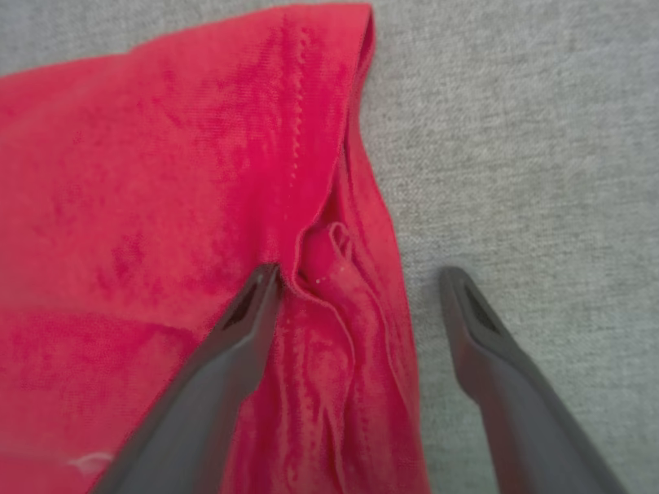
How far off is pixel 500,421 from whoever took this picture in meters? Tell me briefly. Roughly 0.068m from the viewpoint.
I want to know how far pixel 489,378 is from the camera. Use meters. Tell me briefly. Around 0.072m.
From this vantage point, how far off is pixel 137,326 in meters? Tell me briefly. Depth: 0.105m.
How far is it from pixel 500,421 over to pixel 489,378 in meters? Tell me briefly. approx 0.007m
